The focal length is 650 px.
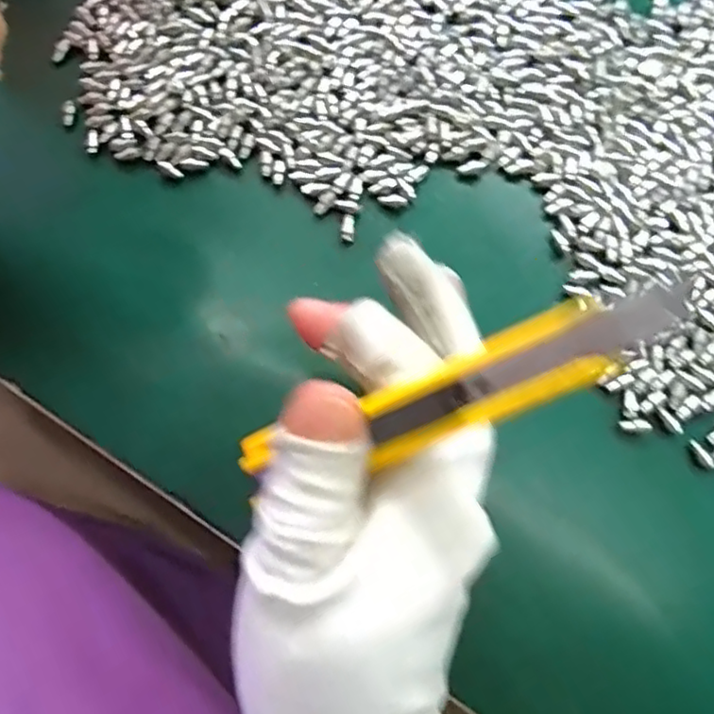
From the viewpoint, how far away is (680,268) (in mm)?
244

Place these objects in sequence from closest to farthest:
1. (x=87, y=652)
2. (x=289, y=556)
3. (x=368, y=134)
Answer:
1. (x=289, y=556)
2. (x=87, y=652)
3. (x=368, y=134)

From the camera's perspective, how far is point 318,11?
0.268m

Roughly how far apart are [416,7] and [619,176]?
0.108m

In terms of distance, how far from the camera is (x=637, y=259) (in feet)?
0.803

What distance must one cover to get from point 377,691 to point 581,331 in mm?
98

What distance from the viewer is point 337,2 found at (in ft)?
0.881

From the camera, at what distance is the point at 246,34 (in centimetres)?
26.5

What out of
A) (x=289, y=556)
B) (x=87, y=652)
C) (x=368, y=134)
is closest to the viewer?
(x=289, y=556)

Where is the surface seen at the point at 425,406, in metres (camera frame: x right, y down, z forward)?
(0.016, 0.012, 0.152)

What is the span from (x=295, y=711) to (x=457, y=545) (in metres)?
0.056

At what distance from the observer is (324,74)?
0.262 m

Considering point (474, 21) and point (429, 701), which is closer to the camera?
point (429, 701)

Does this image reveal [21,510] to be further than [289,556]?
Yes

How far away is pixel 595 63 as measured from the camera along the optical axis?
26.0cm

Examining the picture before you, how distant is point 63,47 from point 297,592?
239 mm

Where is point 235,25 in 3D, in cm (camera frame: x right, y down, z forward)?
(-5.0, -13.6, 26.7)

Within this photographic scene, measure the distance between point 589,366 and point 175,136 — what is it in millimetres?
194

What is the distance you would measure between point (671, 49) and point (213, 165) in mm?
189

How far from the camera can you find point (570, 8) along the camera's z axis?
267mm

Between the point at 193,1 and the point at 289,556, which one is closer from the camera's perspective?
the point at 289,556

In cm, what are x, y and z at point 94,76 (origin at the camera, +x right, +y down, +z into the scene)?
(-10.5, -11.3, 26.2)

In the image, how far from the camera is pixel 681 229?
247 mm
